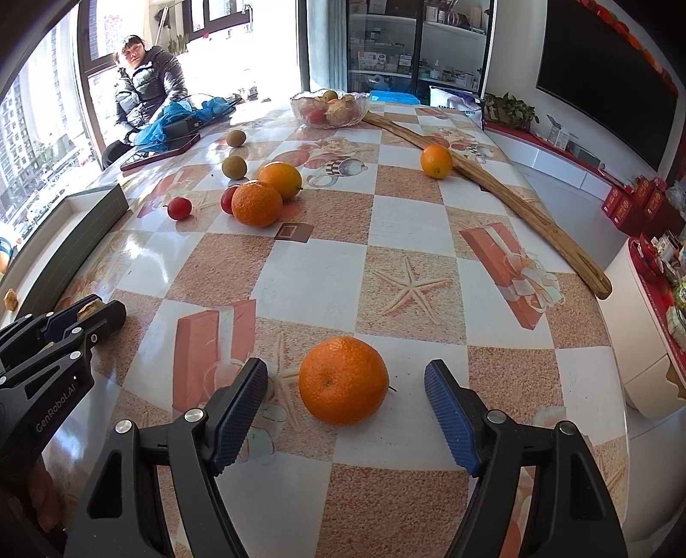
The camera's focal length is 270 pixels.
When the red fruit at x=227, y=194 is moved to the orange at x=344, y=376, does it go right or left in the photo?
(A) right
(B) left
A
The red fruit at x=227, y=194 doesn't move, so does the orange at x=344, y=376 have to travel farther from the camera or closer to the camera to get to it?
(A) farther
(B) closer
A
I need to know whether the orange at x=344, y=376 is too wide for fingers that open to 2 centimeters. Is it?
(A) No
(B) Yes
B
To get the red fruit at x=227, y=194 to the orange at x=344, y=376, which way does it have to go in the frame: down or up?
(A) up
(B) down
B
